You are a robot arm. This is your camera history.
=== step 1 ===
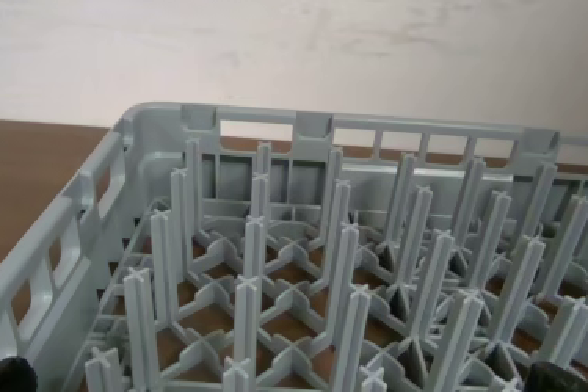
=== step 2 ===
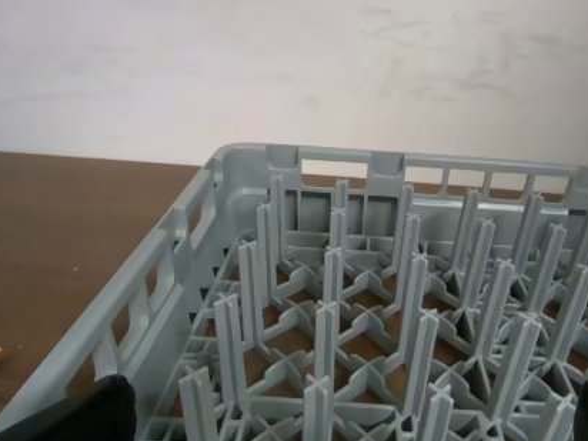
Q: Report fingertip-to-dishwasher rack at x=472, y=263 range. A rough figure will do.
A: 11in
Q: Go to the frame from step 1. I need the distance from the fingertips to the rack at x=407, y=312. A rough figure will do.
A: 10in
